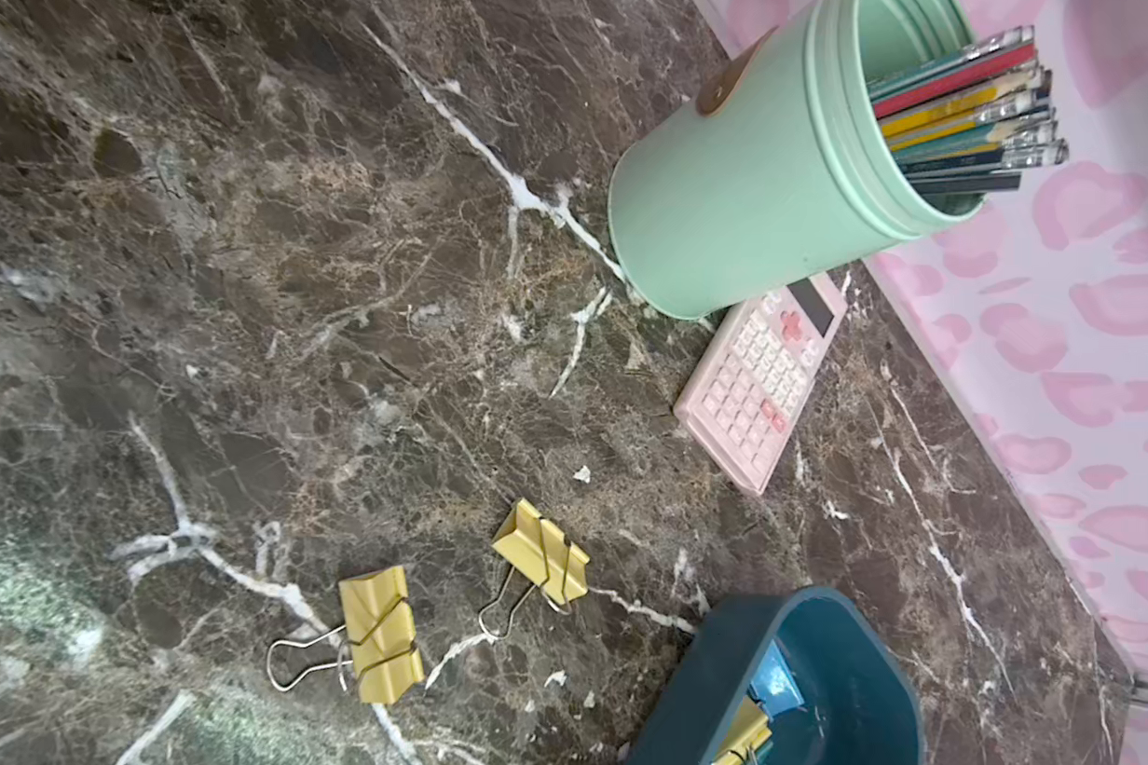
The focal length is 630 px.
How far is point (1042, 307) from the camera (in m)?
0.479
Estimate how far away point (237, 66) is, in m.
0.263
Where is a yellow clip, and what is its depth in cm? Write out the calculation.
Location: (532, 544)
Edges: (506, 520), (586, 591)
Size in pixels = √((586 - 506)² + (591 - 520)²) = 107 px
Physical size ≈ 5.2 cm
Depth = focal length × physical size / size in pixels = 630 × 5.2 / 107 = 30.6 cm
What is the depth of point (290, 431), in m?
0.265
